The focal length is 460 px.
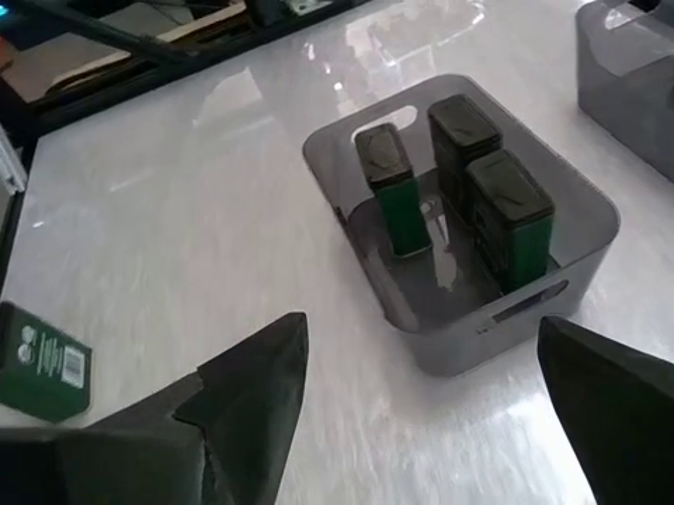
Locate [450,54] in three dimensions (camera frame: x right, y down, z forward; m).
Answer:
(0.131, -0.230, 0.514)

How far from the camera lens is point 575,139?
0.38 m

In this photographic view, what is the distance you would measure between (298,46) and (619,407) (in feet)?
2.10

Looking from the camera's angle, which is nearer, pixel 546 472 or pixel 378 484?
pixel 546 472

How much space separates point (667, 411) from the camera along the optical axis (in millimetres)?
60

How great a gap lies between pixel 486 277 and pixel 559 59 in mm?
284

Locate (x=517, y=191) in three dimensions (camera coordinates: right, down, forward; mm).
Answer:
(103, -35, 251)

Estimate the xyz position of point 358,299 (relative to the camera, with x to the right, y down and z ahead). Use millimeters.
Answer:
(18, 36, 349)

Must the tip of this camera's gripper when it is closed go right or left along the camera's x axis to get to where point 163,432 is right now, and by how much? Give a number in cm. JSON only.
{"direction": "left", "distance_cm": 4.2}

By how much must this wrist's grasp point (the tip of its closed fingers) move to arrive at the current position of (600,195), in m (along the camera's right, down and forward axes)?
(0.125, -0.051, 0.131)

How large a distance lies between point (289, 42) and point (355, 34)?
0.10 metres

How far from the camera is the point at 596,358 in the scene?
0.08 m

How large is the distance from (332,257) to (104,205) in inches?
11.60

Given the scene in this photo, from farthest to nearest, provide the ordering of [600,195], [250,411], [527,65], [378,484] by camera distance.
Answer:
[527,65]
[378,484]
[600,195]
[250,411]

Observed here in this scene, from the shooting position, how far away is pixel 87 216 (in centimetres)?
52.2

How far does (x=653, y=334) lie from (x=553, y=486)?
0.12 meters

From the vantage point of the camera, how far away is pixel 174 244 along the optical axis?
450mm

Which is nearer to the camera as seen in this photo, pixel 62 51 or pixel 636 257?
pixel 636 257

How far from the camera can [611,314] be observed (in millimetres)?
280

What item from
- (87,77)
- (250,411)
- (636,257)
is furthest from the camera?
(87,77)

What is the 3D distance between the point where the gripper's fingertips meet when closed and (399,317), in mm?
220

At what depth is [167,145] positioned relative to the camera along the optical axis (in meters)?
0.56

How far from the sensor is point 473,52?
1.649 feet

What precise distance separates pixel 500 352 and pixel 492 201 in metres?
0.10

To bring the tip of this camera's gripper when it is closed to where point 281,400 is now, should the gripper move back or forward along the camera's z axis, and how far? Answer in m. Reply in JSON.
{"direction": "back", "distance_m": 0.021}

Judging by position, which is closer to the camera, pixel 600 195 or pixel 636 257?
pixel 600 195

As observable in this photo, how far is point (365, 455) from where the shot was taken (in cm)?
27.8
